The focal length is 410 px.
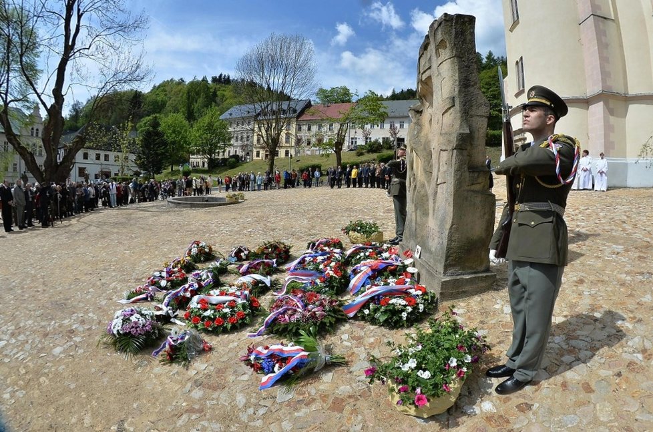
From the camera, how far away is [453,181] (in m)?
5.28

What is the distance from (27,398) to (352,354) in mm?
3710

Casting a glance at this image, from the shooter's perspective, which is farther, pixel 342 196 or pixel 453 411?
pixel 342 196

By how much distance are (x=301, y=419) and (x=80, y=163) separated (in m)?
82.9

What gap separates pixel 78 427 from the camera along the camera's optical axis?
4.12 metres

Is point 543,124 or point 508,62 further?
point 508,62

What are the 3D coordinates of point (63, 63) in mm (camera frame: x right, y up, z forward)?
(-13589, 7854, 21094)

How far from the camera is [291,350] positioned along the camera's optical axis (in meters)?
4.49

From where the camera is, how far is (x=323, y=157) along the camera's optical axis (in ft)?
203

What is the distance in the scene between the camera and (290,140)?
77.6 meters

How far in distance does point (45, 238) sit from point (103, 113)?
1258 centimetres

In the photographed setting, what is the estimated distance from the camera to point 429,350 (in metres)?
3.77

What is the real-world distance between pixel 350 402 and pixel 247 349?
5.45 feet

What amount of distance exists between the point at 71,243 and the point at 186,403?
10333 millimetres

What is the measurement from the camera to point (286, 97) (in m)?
38.5

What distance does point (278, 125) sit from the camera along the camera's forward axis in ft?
130

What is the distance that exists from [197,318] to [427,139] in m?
4.41

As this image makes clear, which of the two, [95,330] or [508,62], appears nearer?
[95,330]

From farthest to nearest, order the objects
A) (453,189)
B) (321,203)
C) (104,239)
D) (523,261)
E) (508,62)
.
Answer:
(508,62) > (321,203) > (104,239) > (453,189) > (523,261)

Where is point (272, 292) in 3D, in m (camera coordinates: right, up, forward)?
(-0.90, -1.28, 6.82)

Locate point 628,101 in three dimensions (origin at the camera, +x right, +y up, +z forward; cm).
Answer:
(1372, 518, 1856)

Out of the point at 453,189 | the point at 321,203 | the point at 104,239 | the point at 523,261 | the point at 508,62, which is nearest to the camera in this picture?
the point at 523,261

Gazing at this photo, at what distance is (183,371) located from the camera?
4.86m
